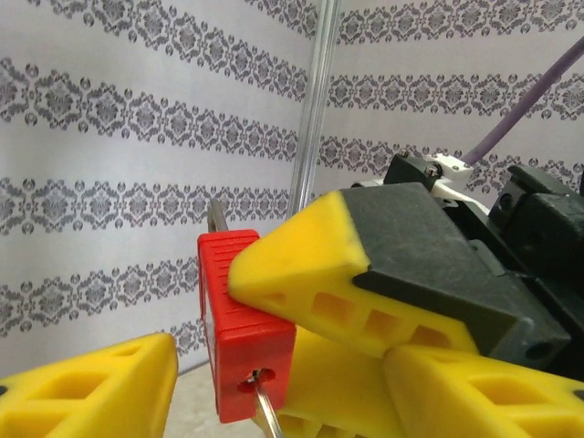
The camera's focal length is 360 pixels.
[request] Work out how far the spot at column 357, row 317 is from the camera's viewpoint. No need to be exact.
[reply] 8 cm
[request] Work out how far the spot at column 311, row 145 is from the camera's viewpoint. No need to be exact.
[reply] 83 cm
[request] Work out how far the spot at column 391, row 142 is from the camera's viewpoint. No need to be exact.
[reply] 73 cm
